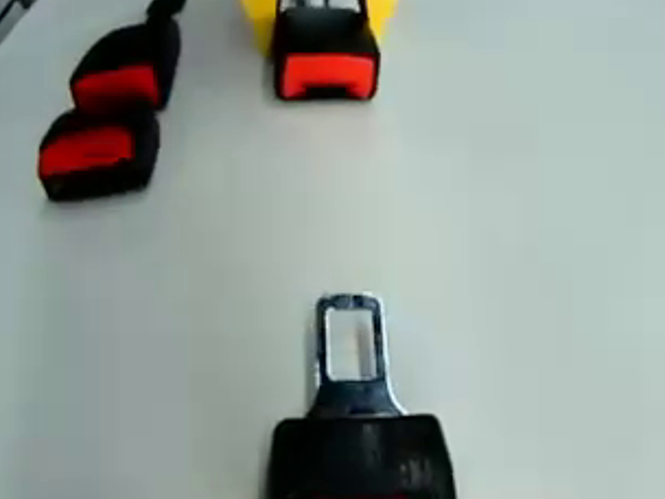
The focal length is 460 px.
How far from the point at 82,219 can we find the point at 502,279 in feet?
0.582

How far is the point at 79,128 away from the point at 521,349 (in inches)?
7.79

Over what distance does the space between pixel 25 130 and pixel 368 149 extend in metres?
0.196

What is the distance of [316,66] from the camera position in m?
0.209

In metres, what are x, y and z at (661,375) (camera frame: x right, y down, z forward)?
(0.135, 0.047, 0.149)

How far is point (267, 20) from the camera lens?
23.3cm

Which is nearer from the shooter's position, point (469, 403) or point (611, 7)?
point (469, 403)

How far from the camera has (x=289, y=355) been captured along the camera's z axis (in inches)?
5.93

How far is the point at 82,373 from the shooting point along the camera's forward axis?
0.143 m

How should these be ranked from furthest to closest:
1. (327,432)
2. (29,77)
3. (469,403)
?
(29,77) > (469,403) > (327,432)

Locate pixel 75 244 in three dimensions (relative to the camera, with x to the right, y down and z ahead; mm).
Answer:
(-108, -5, 175)

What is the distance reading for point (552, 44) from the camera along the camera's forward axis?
293mm

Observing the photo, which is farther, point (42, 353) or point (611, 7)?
point (611, 7)

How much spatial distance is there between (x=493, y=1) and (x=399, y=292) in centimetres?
29.7

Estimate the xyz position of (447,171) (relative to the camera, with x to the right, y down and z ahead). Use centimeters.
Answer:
(5.1, -3.6, 20.3)

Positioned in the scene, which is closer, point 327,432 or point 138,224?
point 327,432

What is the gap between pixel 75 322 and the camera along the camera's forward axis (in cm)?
15.4

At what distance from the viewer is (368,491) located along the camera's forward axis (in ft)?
0.343

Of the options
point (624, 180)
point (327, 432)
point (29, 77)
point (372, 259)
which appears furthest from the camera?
point (29, 77)

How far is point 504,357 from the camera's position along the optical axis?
6.01 inches

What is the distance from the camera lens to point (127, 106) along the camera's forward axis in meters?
0.192

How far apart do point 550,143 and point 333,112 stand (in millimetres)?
114

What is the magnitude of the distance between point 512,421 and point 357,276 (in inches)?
2.98
